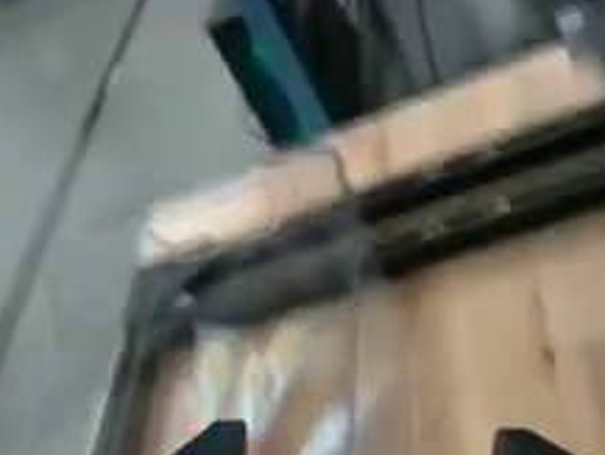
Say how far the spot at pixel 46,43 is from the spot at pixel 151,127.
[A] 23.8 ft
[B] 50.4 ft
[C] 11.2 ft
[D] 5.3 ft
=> [D]
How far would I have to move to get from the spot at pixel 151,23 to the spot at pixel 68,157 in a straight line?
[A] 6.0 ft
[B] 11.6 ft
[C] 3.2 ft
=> [C]
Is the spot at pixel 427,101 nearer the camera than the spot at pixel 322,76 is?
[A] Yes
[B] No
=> [A]
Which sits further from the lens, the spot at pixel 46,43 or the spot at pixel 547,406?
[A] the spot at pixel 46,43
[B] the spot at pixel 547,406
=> [A]
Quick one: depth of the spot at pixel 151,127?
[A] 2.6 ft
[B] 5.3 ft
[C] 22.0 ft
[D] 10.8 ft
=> [D]
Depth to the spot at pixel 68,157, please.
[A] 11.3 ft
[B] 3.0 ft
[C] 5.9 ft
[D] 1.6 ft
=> [A]
